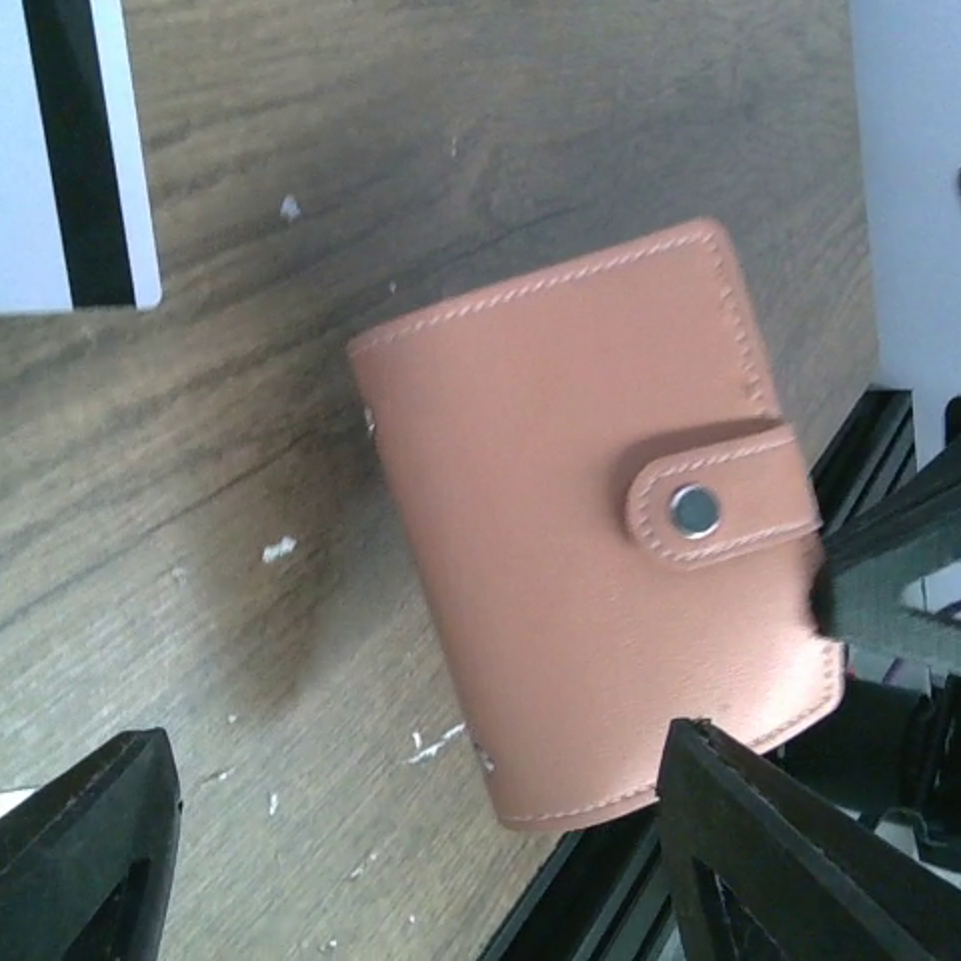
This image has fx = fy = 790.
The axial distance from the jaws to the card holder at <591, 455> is 6.7 cm.
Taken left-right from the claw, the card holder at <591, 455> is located 3.3 cm right.
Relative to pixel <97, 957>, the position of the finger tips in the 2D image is higher.
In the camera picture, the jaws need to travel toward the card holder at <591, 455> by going up.
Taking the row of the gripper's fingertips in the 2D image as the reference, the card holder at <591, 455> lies above it.
